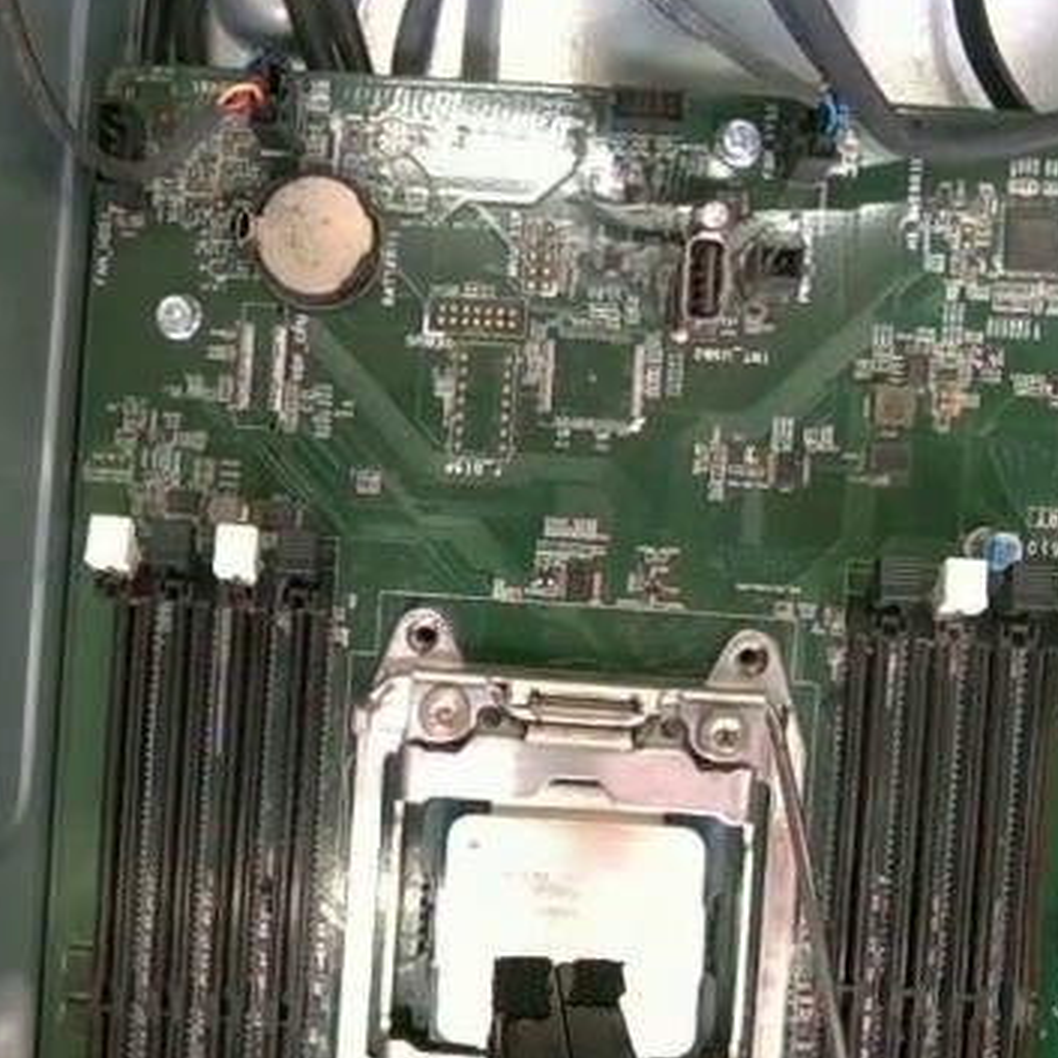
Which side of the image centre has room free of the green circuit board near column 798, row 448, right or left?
Left.
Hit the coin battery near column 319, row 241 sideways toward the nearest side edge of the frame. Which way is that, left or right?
Left.
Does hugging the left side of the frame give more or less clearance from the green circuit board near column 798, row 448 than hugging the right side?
More.
